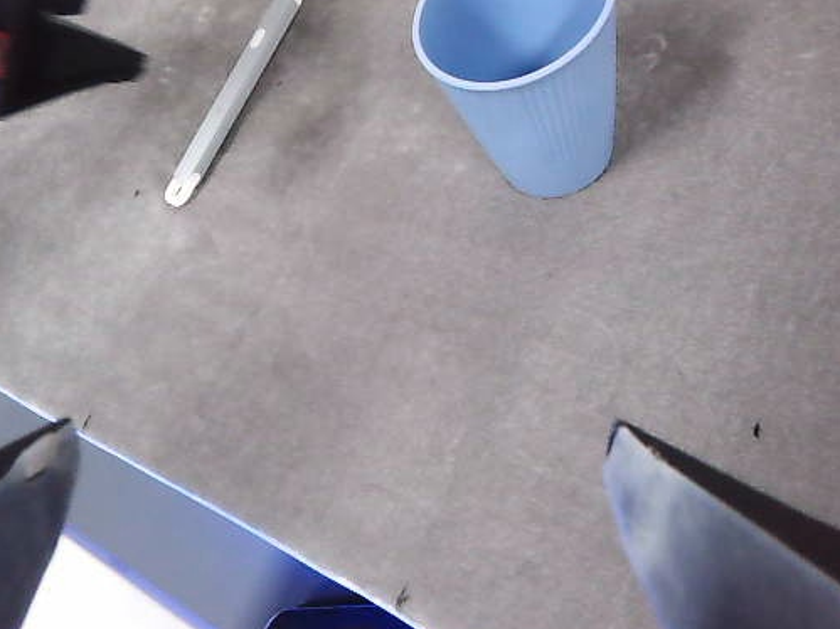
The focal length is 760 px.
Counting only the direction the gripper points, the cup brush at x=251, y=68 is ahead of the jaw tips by 40.9 centimetres.
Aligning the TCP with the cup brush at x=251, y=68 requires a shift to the left.
